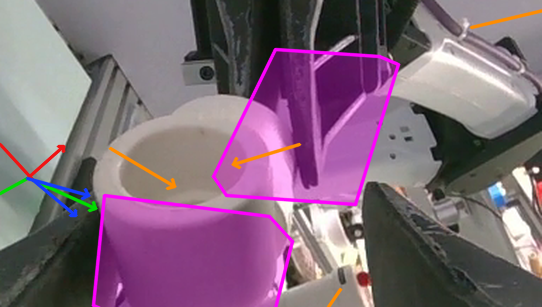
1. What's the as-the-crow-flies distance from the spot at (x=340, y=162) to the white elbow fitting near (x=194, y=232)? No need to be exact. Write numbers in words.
Seventeen inches.
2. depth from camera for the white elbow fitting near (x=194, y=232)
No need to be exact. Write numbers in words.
Four inches.
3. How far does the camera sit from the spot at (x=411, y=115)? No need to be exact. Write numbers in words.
Twenty-two inches.
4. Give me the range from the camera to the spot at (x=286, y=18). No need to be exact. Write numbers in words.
Seven inches.
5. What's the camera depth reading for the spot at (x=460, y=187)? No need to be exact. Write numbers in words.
Twenty-two inches.
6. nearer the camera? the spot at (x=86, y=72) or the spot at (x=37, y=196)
The spot at (x=37, y=196).
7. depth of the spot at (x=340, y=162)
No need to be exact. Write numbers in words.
Twenty-one inches.
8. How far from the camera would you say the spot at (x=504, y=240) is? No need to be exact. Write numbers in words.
Forty inches.
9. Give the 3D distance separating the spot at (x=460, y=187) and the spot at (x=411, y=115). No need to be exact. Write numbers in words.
Three inches.
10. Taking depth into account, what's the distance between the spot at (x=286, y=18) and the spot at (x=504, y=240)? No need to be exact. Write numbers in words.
Thirty-seven inches.
